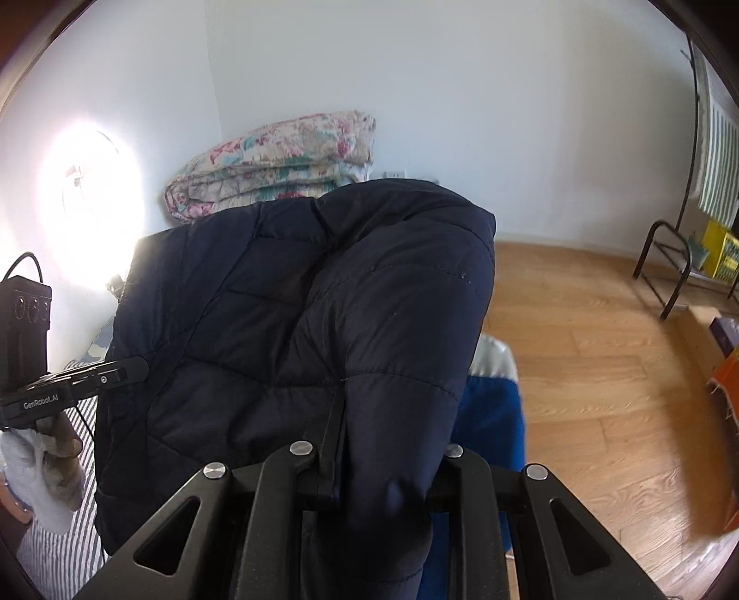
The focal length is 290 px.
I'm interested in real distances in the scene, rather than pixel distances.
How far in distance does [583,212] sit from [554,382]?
997mm

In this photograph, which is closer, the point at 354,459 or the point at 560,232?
the point at 354,459

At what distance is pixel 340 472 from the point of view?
7.1 cm

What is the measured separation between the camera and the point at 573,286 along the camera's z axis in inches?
39.13

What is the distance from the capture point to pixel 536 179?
1.057m

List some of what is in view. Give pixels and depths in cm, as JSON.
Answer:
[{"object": "wooden floor", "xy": [601, 369], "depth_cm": 69.1}, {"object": "jacket", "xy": [300, 333], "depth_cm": 16.4}]

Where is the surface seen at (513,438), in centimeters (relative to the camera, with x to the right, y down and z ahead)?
(10.1, 8.6, 17.0)

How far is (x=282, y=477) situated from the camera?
0.064 meters

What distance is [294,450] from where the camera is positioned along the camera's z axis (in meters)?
0.075

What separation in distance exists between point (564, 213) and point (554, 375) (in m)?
0.922

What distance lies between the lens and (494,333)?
2.767ft

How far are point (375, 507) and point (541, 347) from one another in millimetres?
900

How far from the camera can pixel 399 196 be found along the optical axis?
194 millimetres

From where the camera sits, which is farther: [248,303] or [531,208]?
[531,208]

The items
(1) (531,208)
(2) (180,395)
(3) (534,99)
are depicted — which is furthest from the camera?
(1) (531,208)

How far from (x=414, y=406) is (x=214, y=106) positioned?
1515 millimetres

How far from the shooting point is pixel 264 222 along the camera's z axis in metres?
0.203

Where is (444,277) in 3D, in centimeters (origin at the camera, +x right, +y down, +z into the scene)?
(3.3, -1.9, 12.8)
